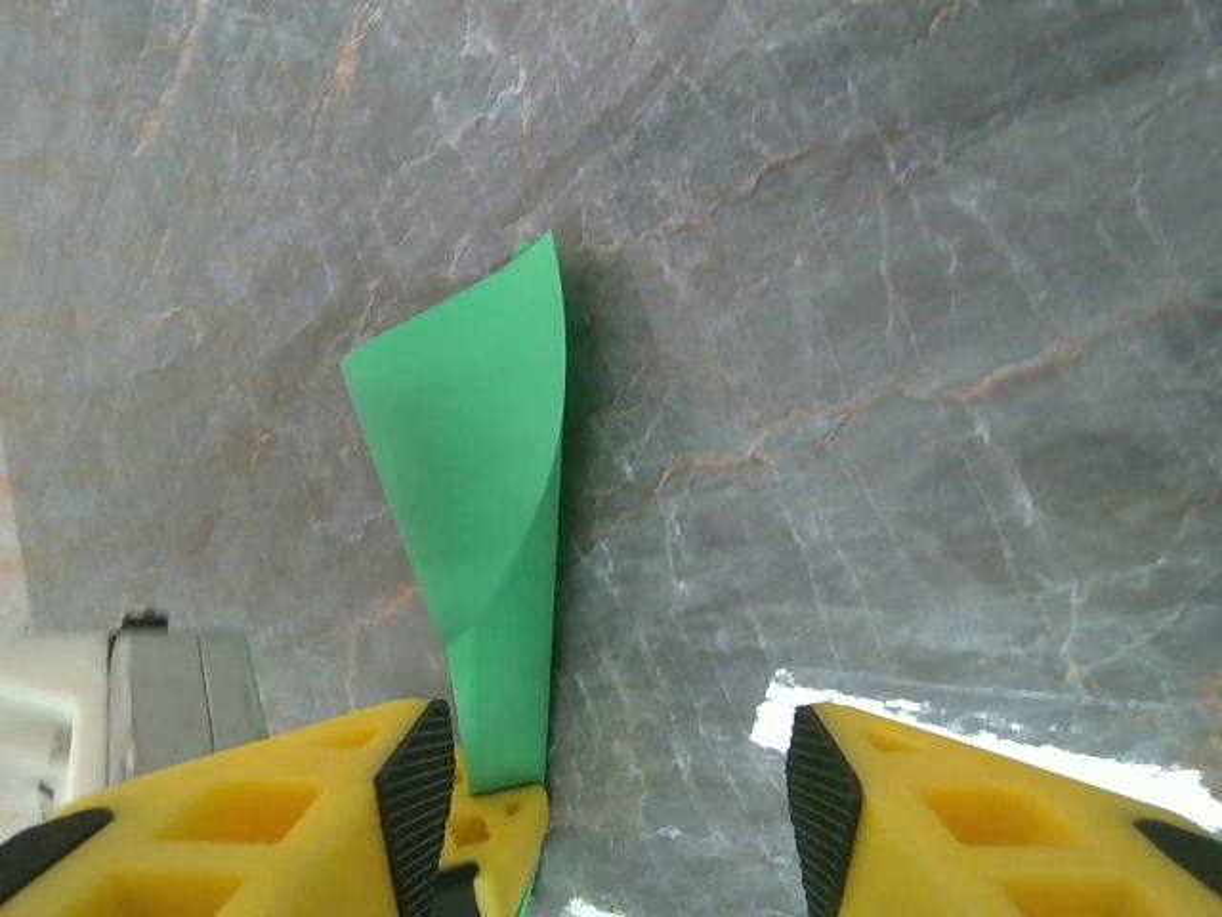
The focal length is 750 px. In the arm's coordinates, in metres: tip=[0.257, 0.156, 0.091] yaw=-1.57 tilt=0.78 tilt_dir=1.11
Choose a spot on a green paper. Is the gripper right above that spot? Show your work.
Green paper: pixel (455, 392)
Going straight down, the gripper lands at: (872, 586)
Gap right in the image ~ -0.107 m
Gap up in the image ~ 0.037 m
Image right, in the arm's axes = (cos(yaw), sin(yaw)) = (cos(-1.57), sin(-1.57)) = (0.001, -1.000)
Image up, in the arm's axes = (-sin(yaw), cos(yaw)) = (1.000, 0.001)
Move = gap right * image right + gap up * image up = -0.107 * (0.001, -1.000) + 0.037 * (1.000, 0.001) = (0.037, 0.107) m
Target = tip + move = (0.257, 0.156) + (0.037, 0.107) = (0.294, 0.263) m
Distance to move = sqrt(0.037**2 + 0.107**2) = 0.113 m
Lined up (within 0.02 m)? 0.113 >= 0.02, so no
